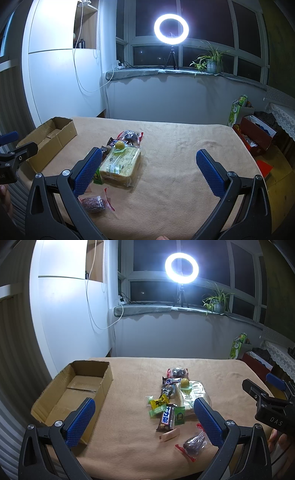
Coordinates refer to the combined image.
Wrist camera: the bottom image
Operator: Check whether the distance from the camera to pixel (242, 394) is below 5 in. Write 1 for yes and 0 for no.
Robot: 0
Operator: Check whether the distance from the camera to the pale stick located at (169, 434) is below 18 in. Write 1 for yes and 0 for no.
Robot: 1
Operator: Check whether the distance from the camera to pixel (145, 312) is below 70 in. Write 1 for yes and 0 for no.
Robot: 1
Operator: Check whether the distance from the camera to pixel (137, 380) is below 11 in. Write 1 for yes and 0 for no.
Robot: 0
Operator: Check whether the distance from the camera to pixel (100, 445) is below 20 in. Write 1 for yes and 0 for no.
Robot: 1
